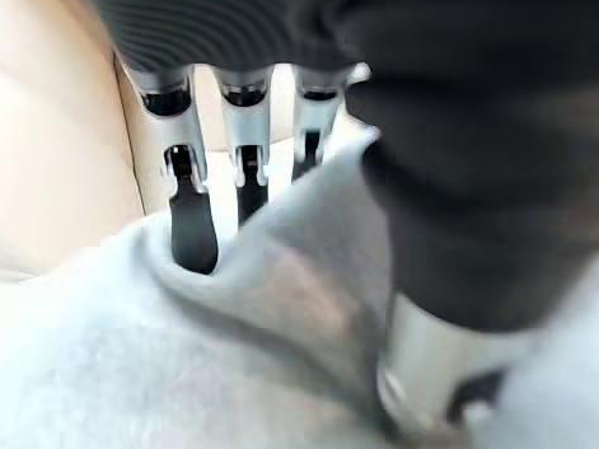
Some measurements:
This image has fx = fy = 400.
Pixel (x=500, y=262) vs pixel (x=96, y=186): is the first one farther from the camera? -> No
Pixel (x=499, y=318) vs pixel (x=244, y=93): is the first one farther from the camera? -> No
Let me know the depth of pixel (x=497, y=363). -> Pixel (x=497, y=363) lies at roughly 0.082 metres from the camera.
What depth does the camera see pixel (x=260, y=420) at? -> Looking through the camera, pixel (x=260, y=420) is about 0.092 metres away.
Looking at this photo, what's the depth of pixel (x=179, y=22)? -> The image puts pixel (x=179, y=22) at a depth of 0.078 metres.
Please give distance of pixel (x=244, y=93) from pixel (x=497, y=363). -> The segment joining pixel (x=244, y=93) and pixel (x=497, y=363) has a length of 0.094 metres.
